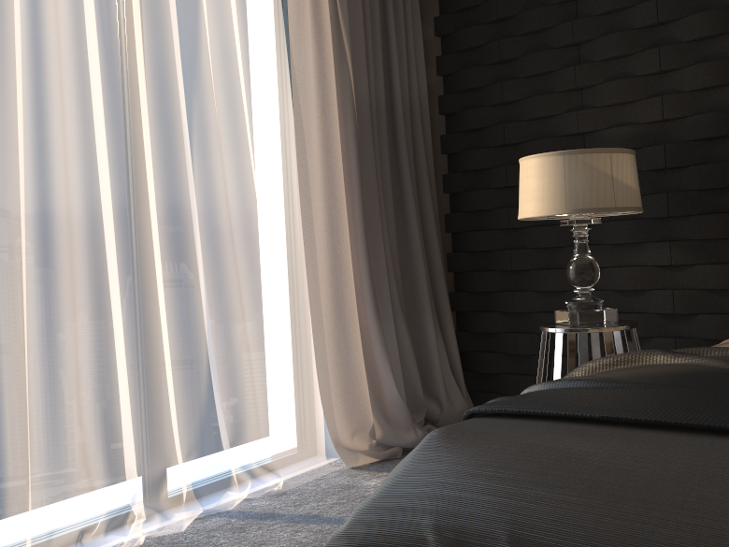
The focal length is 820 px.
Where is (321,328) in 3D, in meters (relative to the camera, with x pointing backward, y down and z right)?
(-3.55, 0.24, -0.18)

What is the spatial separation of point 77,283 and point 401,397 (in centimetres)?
154

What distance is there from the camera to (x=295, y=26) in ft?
11.3

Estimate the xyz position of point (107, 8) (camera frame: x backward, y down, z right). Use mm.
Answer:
(-2746, -872, -845)

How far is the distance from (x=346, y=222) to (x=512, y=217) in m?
0.82

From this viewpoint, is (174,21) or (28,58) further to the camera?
(174,21)

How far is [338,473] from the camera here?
11.4ft

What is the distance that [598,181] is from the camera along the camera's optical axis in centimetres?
282

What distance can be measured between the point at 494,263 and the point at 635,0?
135 centimetres

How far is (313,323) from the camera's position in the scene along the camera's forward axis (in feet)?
11.5

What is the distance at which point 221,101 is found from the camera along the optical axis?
317 cm

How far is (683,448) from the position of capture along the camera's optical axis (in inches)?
49.1

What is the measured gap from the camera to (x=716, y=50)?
10.3 feet

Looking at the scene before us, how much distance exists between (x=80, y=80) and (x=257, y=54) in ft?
2.79

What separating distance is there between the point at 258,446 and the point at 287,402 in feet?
0.77

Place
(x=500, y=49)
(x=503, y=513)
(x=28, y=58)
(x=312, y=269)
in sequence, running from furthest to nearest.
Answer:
(x=500, y=49)
(x=312, y=269)
(x=28, y=58)
(x=503, y=513)

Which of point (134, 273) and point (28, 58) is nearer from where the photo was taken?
point (28, 58)

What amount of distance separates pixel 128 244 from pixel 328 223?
101 centimetres

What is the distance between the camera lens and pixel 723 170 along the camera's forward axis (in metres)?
3.10

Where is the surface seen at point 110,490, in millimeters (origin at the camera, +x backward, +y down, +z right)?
(-2727, 696, -814)

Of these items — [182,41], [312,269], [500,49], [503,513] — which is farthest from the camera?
[500,49]

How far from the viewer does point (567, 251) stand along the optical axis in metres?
3.65

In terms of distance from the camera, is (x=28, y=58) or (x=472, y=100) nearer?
(x=28, y=58)
